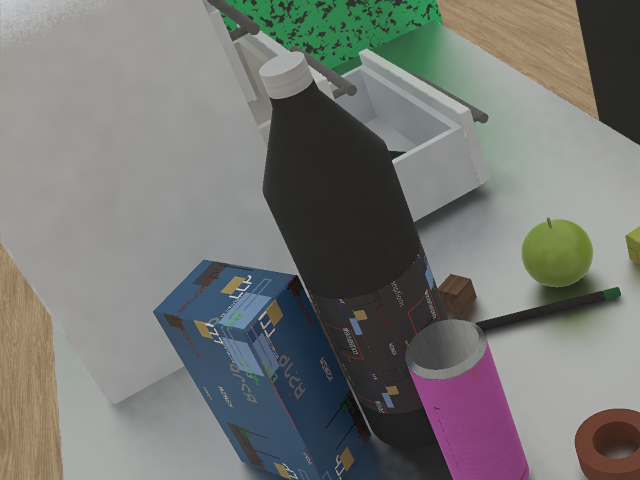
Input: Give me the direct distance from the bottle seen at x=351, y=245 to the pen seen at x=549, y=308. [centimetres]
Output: 24.6 centimeters.
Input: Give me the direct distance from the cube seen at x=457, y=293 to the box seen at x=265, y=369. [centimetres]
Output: 23.7 centimeters.
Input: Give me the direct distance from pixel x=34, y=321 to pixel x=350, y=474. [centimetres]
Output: 217.5 centimeters.
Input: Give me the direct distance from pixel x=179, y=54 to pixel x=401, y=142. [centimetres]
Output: 37.8 centimeters.
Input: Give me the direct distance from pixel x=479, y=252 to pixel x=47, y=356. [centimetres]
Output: 190.9 centimeters.
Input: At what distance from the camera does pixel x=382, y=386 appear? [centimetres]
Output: 64.8 centimeters.
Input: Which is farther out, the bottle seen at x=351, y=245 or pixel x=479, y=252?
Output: Pixel x=479, y=252.
